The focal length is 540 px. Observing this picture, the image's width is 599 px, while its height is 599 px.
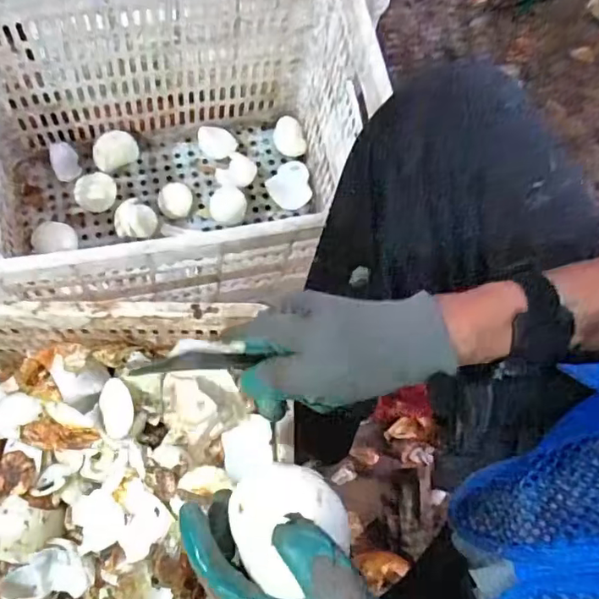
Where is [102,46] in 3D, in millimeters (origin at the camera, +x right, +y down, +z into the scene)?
(-275, -335, 779)

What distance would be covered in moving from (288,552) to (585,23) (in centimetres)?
122.1

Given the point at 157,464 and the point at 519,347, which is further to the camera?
the point at 157,464

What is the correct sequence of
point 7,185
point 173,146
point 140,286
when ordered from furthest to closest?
1. point 173,146
2. point 7,185
3. point 140,286

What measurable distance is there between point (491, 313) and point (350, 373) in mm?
97

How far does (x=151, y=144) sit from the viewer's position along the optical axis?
945mm

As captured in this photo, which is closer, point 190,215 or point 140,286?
point 140,286

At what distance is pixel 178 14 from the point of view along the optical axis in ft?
2.59

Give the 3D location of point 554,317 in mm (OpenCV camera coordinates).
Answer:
(157, 17, 379)

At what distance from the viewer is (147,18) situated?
30.55 inches

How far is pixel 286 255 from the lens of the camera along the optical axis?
70.2 cm

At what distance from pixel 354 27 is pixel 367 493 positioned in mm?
602

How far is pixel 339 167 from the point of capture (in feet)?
2.70

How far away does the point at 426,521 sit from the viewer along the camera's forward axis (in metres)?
0.75

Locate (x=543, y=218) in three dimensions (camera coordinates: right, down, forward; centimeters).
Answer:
(41.2, -12.4, 107.3)

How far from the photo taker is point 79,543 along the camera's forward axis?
563 millimetres

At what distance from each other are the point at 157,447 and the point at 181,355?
24.4 centimetres

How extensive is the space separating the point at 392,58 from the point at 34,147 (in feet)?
2.17

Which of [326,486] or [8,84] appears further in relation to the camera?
[8,84]

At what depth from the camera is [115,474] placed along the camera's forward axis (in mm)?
580

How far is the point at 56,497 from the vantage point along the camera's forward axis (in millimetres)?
600

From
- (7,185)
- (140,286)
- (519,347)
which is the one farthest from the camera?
(7,185)

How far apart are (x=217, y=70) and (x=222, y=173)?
14.5cm
